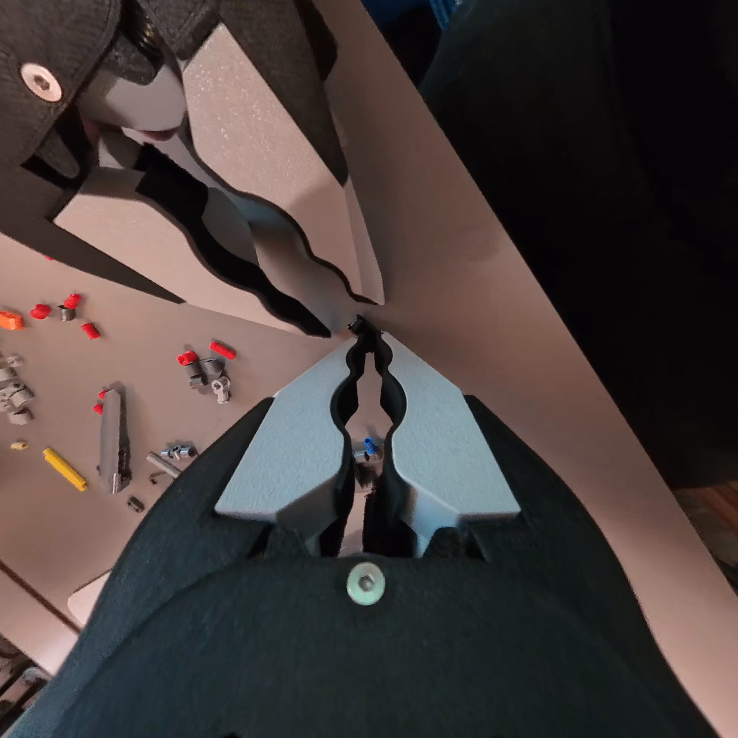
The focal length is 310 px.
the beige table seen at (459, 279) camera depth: 14.4 centimetres
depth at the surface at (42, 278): 19.4 centimetres
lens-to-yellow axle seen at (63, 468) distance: 25.1 centimetres
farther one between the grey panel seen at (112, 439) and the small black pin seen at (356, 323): the grey panel
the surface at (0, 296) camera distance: 20.6 centimetres
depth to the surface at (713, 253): 20.5 centimetres
